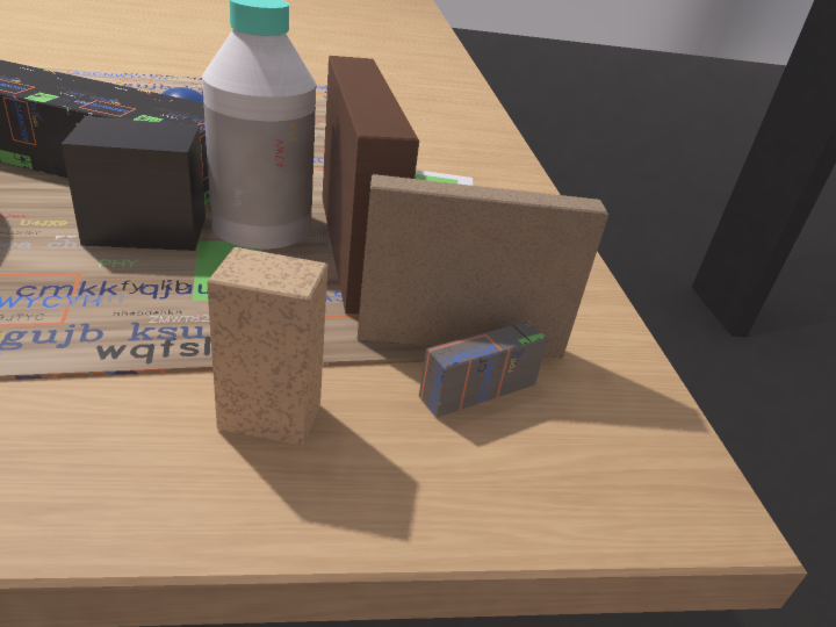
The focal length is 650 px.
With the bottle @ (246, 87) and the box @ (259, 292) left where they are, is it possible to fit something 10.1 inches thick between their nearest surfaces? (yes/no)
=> no
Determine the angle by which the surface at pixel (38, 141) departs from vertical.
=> 0°
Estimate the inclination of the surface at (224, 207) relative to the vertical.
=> 0°
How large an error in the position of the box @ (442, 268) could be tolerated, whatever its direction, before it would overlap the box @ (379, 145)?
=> 0.3 inches
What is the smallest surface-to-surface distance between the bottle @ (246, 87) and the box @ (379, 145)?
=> 0.4 inches
